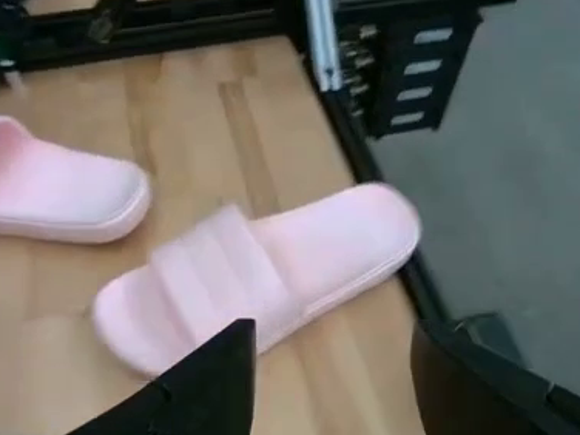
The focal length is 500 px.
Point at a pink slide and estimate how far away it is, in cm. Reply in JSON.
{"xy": [267, 269], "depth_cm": 33.5}
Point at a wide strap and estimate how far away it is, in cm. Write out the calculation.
Location: (224, 283)
Endpoints: (190, 231), (262, 348)
Size in the image = sqrt((262 - 190)^2 + (348 - 231)^2) = 137 px
Actual size ≈ 9.6 cm
Depth = focal length * actual size / size in the image = 500 * 9.6 / 137 = 35.0 cm
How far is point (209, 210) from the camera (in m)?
0.448
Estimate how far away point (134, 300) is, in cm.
36.1
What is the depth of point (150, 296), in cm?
36.2
